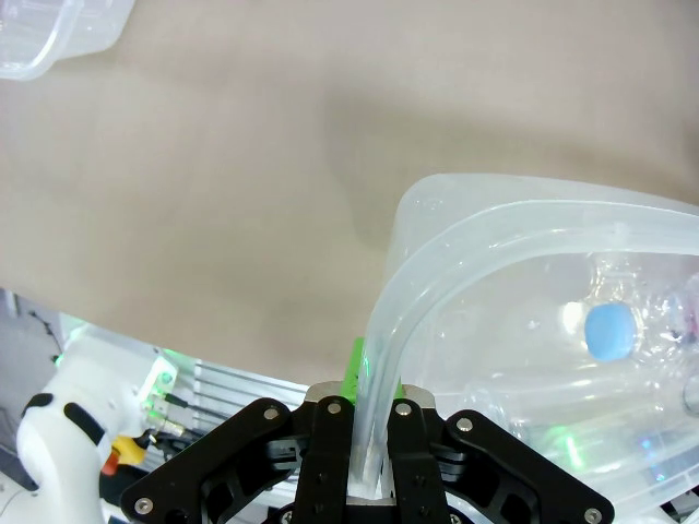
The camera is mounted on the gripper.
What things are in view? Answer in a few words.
Clear plastic bins, bottle with blue cap, black gripper, white robot arm, tan surface
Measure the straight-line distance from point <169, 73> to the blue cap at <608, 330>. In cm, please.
38.9cm
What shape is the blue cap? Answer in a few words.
Round, with slightly flattened sides
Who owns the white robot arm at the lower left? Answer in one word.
Unknown
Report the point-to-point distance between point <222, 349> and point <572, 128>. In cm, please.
36.2cm
